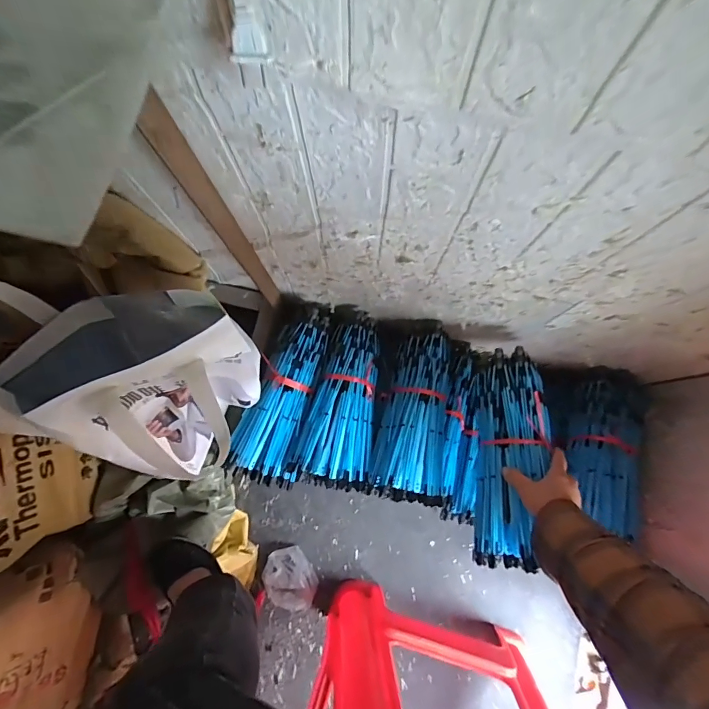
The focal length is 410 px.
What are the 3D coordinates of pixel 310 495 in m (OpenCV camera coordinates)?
(-0.092, 0.299, 0.871)

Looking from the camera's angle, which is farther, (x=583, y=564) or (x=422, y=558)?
(x=422, y=558)

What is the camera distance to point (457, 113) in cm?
28.9

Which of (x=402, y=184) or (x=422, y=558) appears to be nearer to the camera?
(x=402, y=184)

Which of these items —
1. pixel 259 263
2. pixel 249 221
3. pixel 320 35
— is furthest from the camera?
pixel 259 263

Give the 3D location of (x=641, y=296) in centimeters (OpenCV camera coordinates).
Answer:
(33.9, -6.8, 48.5)

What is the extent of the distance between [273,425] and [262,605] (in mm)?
396

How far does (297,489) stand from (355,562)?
0.188 metres

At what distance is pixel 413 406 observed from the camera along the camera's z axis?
2.284 feet

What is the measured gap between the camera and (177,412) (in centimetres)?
57.0

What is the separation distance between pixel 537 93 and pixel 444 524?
2.585 ft

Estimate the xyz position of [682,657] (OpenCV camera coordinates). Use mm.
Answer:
(213, 197, 268)

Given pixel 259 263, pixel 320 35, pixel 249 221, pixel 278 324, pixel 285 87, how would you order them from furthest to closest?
1. pixel 278 324
2. pixel 259 263
3. pixel 249 221
4. pixel 285 87
5. pixel 320 35

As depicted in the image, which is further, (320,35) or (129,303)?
(129,303)

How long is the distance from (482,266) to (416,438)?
30.9 centimetres

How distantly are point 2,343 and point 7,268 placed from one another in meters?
0.107

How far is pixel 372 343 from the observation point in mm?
780

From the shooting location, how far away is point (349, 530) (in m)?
0.855

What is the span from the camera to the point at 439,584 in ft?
2.735

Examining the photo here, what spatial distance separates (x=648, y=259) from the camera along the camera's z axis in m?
0.405

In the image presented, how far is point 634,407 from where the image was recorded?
0.774m

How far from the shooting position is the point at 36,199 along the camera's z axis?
170 mm

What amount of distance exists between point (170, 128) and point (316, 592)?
33.27 inches
